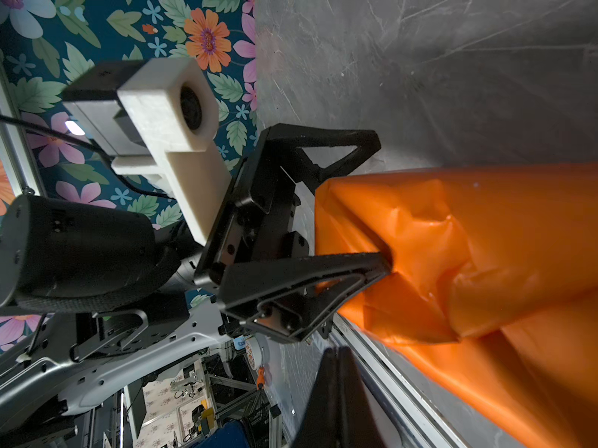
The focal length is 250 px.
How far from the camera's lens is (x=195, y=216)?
5.80 inches

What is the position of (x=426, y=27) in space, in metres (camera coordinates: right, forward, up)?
(0.112, 0.200, 0.162)

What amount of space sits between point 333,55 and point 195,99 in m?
0.257

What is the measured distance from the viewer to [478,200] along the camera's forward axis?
7.2 cm

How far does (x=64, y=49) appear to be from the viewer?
0.475 meters

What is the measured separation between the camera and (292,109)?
426 mm

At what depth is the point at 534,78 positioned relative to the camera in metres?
0.141

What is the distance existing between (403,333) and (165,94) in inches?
5.19

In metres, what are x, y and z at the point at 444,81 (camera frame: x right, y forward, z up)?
(0.124, 0.194, 0.114)

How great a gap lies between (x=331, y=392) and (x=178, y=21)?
656mm

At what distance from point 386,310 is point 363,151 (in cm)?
10.8

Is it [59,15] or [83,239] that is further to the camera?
[59,15]

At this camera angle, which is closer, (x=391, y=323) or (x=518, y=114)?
(x=391, y=323)

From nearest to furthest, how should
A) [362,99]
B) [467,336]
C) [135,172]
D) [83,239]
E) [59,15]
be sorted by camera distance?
1. [467,336]
2. [135,172]
3. [83,239]
4. [362,99]
5. [59,15]

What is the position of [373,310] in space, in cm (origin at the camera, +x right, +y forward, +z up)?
(3.8, 12.0, -3.9)

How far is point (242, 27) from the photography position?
56.3 centimetres

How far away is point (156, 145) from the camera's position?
12.0cm

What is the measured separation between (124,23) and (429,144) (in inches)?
22.67

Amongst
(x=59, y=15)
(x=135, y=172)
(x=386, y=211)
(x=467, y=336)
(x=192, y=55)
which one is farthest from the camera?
(x=192, y=55)

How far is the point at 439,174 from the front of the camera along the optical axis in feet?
0.293

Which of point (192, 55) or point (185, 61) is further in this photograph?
point (192, 55)

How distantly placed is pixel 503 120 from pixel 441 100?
0.054 metres

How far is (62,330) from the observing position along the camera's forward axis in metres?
0.271
